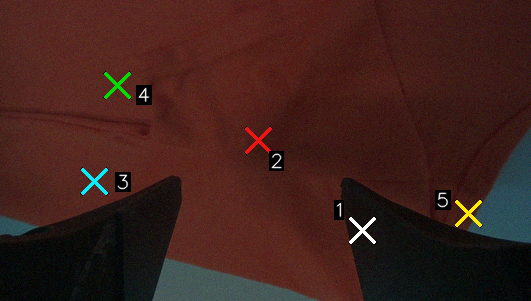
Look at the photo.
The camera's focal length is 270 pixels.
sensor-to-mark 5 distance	16.7 cm
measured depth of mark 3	23.4 cm
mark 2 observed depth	18.6 cm
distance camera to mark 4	20.0 cm
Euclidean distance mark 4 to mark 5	25.4 cm
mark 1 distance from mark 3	22.7 cm
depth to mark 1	11.3 cm
